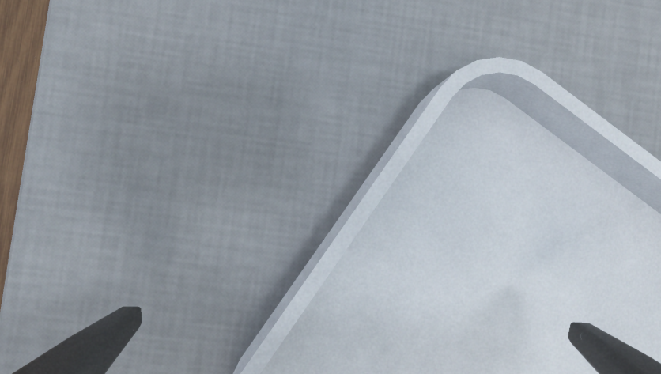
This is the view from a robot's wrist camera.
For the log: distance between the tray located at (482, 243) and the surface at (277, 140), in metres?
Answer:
0.072 m
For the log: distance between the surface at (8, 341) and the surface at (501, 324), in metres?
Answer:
0.148 m
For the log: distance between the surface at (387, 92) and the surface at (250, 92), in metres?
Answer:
0.043 m
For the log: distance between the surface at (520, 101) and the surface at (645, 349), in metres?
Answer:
0.089 m
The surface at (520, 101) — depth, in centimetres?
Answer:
12.7 cm
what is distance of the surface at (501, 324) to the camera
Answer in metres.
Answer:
0.129 m
